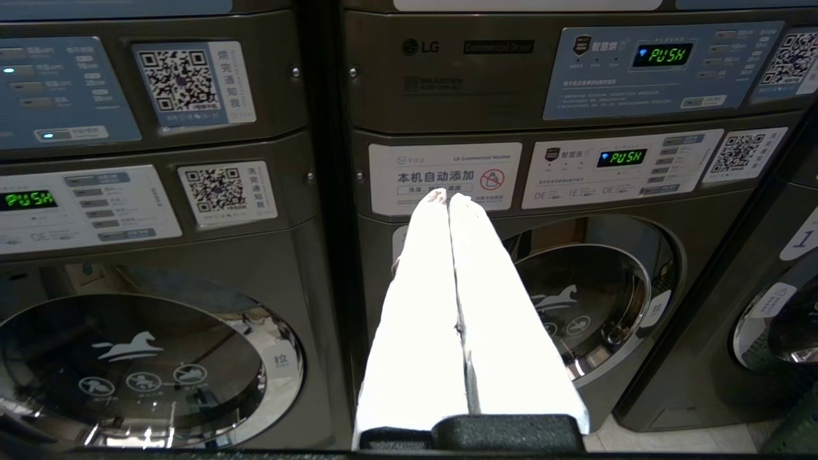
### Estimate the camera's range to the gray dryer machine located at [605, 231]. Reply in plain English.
I'd say 66.5 cm.

